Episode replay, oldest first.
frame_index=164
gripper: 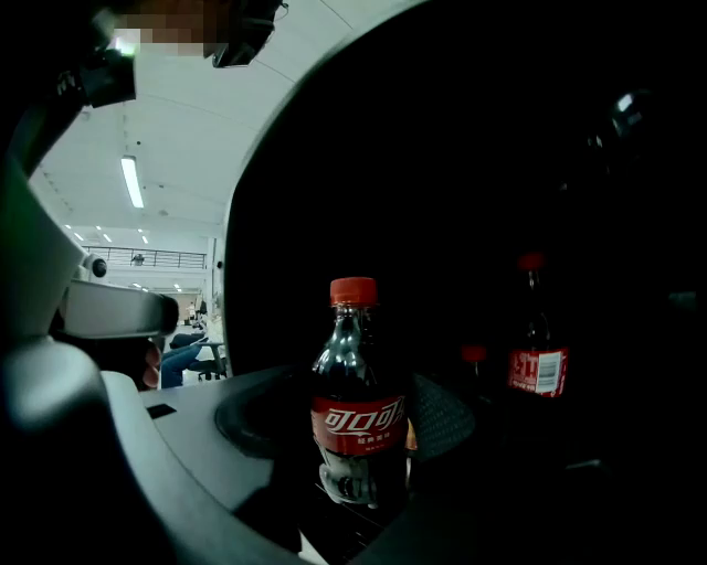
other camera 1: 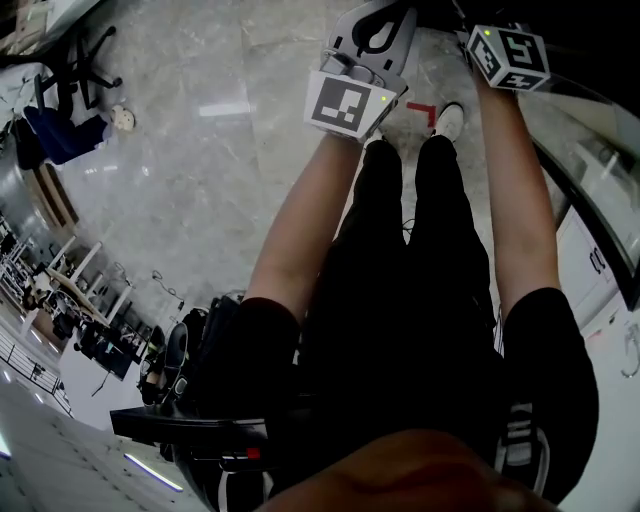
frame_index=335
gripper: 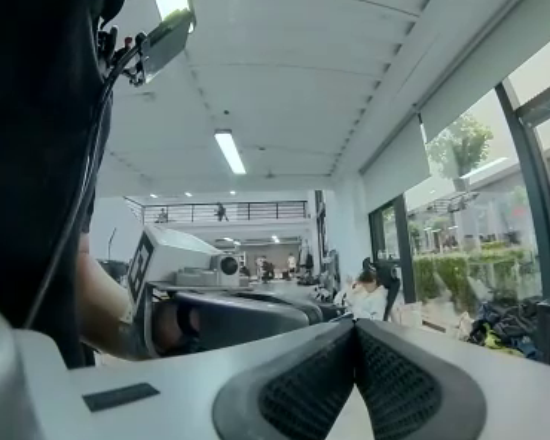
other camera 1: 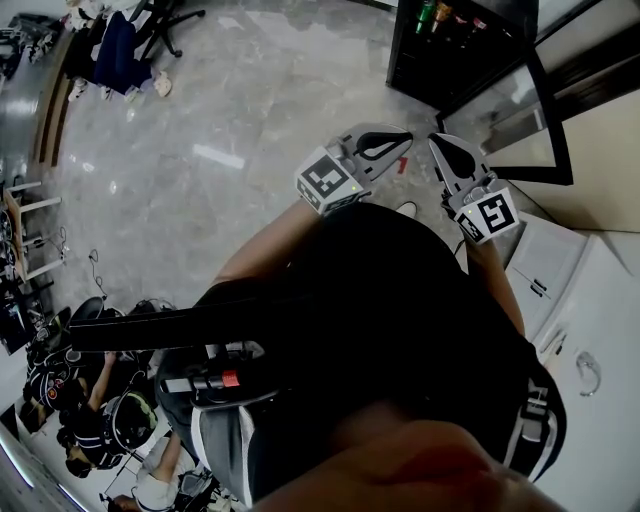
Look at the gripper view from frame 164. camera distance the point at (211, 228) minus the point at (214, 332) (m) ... 1.63
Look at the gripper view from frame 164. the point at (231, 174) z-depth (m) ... 1.95
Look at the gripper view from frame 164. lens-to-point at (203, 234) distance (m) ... 2.94
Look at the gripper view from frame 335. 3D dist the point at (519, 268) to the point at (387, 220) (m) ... 2.05
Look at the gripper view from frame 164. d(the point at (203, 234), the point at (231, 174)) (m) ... 1.91
